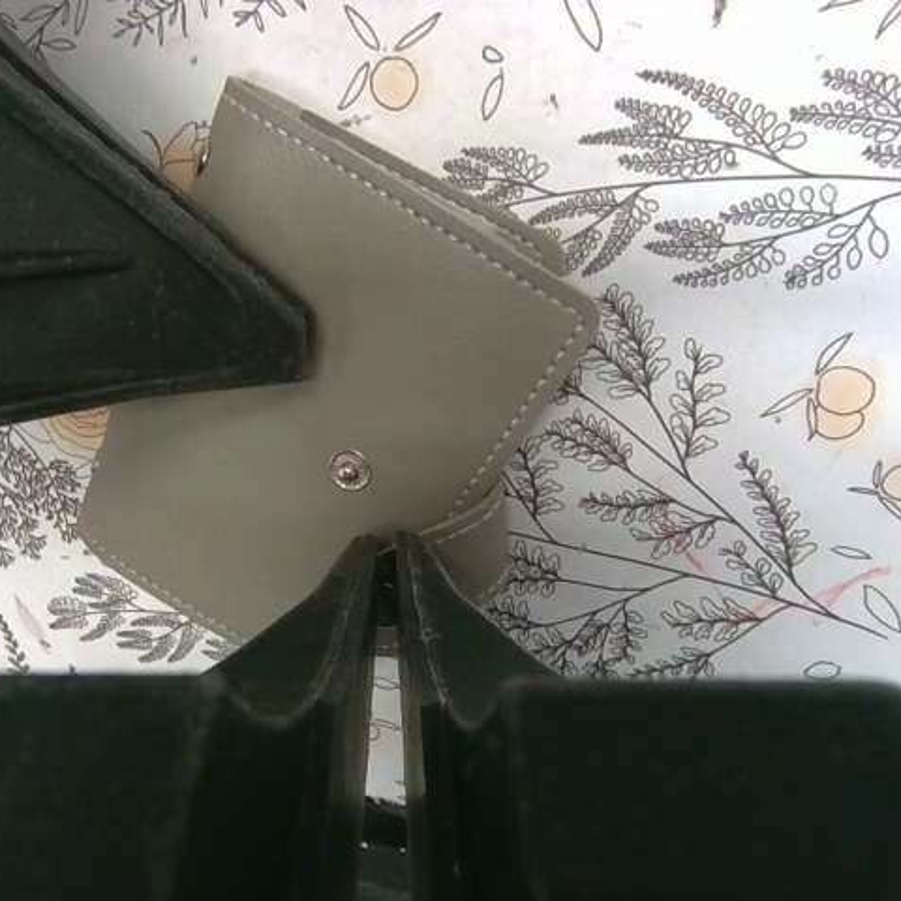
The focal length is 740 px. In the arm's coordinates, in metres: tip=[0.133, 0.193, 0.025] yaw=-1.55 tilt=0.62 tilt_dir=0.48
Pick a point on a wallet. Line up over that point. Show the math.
Wallet: pixel (449, 329)
Spot straight below the gripper: (390, 549)
Gap right in the picture: about 0.011 m
Gap up in the picture: about 0.046 m
Picture right, in the arm's axes = (cos(yaw), sin(yaw)) = (cos(-1.55), sin(-1.55)) = (0.021, -1.000)
Picture up, in the arm's axes = (-sin(yaw), cos(yaw)) = (1.000, 0.021)
Move = gap right * picture right + gap up * picture up = 0.011 * (0.021, -1.000) + 0.046 * (1.000, 0.021) = (0.046, -0.010) m
Target = tip + move = (0.133, 0.193) + (0.046, -0.010) = (0.179, 0.183) m
Length of the move = sqrt(0.046^2 + (-0.010)^2) = 0.047 m
Lined up already (within 0.02 m)? 0.047 >= 0.02, so no
